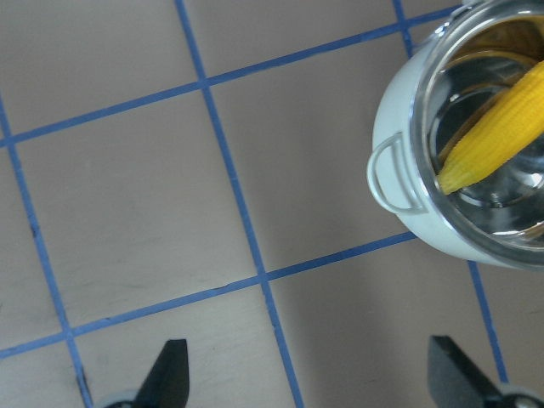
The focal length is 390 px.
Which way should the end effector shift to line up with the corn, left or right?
right
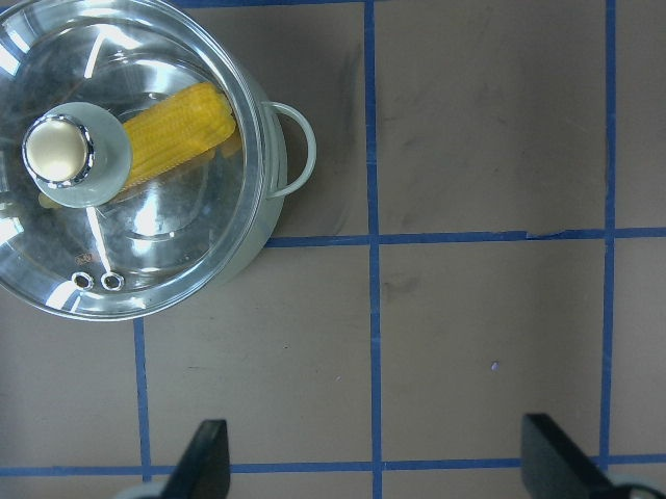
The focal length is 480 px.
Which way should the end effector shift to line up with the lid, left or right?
left
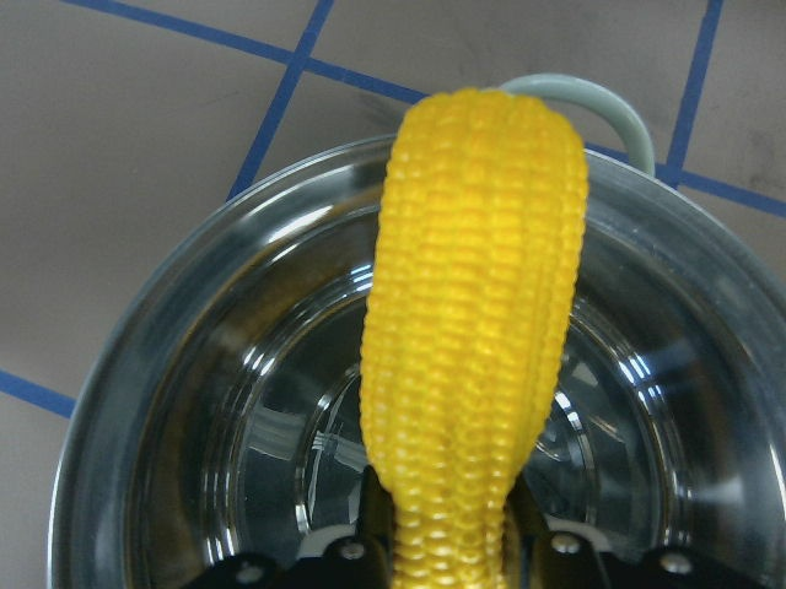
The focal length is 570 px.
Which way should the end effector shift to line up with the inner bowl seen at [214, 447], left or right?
left
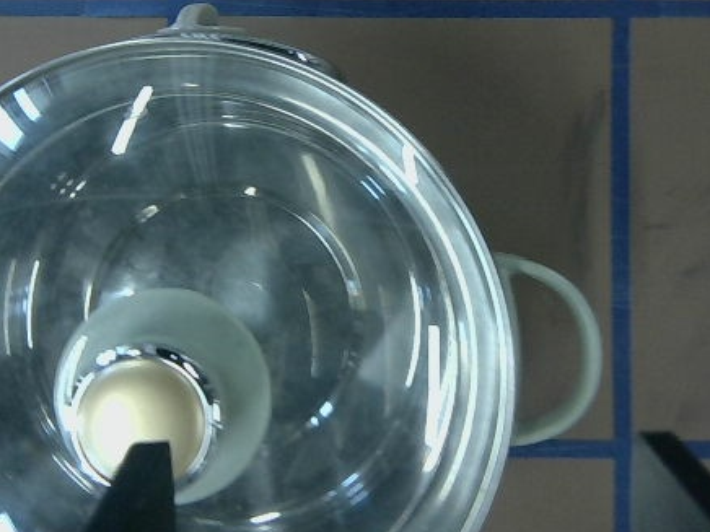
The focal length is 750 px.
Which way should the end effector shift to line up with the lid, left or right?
left
